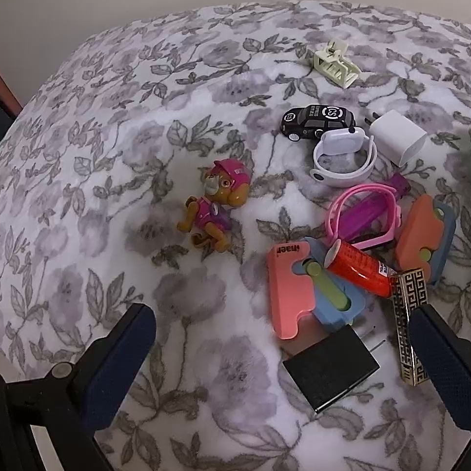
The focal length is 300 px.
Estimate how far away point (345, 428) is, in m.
0.17
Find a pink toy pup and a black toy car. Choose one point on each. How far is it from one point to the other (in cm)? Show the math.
Pink toy pup: pixel (228, 177), depth ≈ 24.4 cm
Black toy car: pixel (306, 122), depth ≈ 27.2 cm
Difference in the image plane ≈ 8.9 cm
Depth difference = 27.2 - 24.4 = 2.8 cm
Distance = sqrt(difference in the image plane^2 + depth difference^2) = sqrt(8.9^2 + 2.8^2) = 9.3 cm
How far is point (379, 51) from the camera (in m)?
0.34
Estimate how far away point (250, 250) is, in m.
0.24
